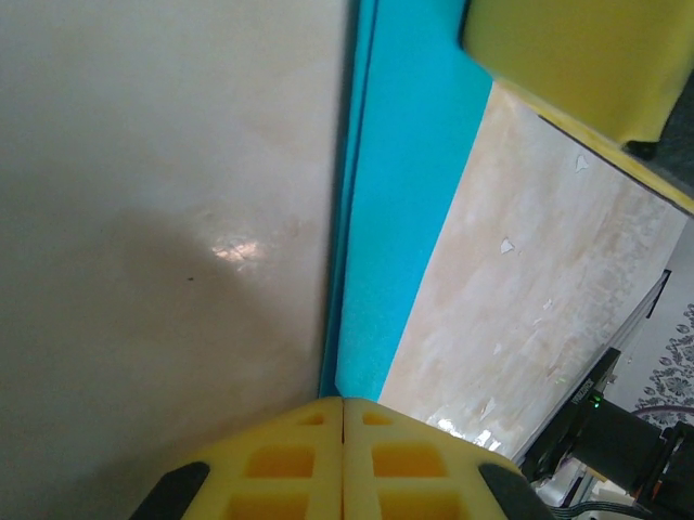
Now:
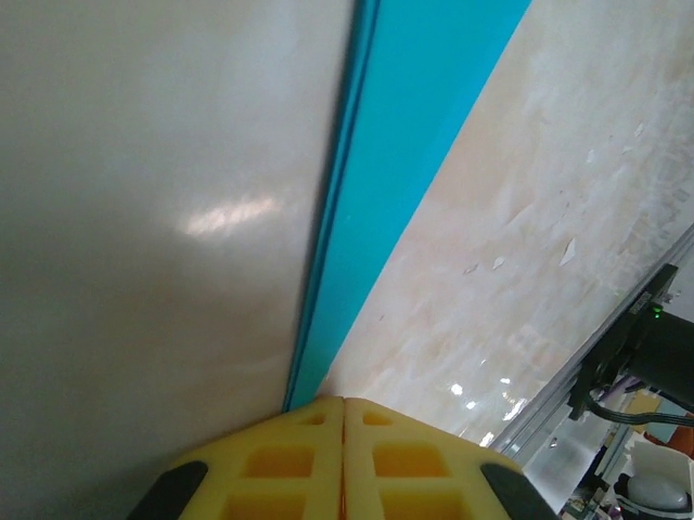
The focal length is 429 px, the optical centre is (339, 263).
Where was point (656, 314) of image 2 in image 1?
[596, 403]
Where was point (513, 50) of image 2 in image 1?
[404, 350]
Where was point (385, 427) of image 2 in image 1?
on the gripper
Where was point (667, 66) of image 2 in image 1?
[567, 258]
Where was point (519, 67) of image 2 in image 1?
[412, 353]
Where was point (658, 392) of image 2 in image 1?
[599, 475]
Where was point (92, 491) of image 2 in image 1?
on the gripper
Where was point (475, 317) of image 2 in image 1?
hidden
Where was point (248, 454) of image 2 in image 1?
on the gripper
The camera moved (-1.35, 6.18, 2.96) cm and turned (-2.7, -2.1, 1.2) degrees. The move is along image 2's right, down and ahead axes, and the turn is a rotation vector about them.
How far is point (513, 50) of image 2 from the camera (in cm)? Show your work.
Same point in image 1: (404, 350)
Lens distortion: small
Without the rotation = (404, 350) rotated by (2.7, 2.1, -1.2) degrees = (421, 328)
Shift in y = 328 - 50 = 278 px
Pixels from centre = 328 - 263 = 65 px
Depth = (focal length × move down - pixels from centre × move ahead) / shift = (429 × 6.18 - 65 × 2.96) / 278 = (2651.22 - 192.4) / 278 = 2458.82 / 278 = 8.8 cm
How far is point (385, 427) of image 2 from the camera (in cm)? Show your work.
Same point in image 1: it moves with the camera, so can't triangulate
Depth ≈ 7.6 cm
